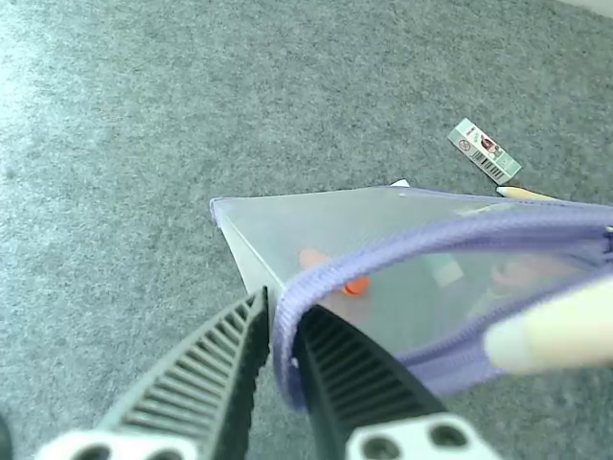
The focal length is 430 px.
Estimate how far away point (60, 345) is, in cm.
25.7
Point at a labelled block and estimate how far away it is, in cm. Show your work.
Position in the image: (485, 150)
Endpoints: (456, 126), (512, 178)
Size in the image = √((512 - 456)² + (178 - 126)²) = 76 px
True size ≈ 6.1 cm
Depth = focal length · true size / size in the image = 430 · 6.1 / 76 = 34.5 cm
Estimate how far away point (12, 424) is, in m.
0.240
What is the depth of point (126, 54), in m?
0.334
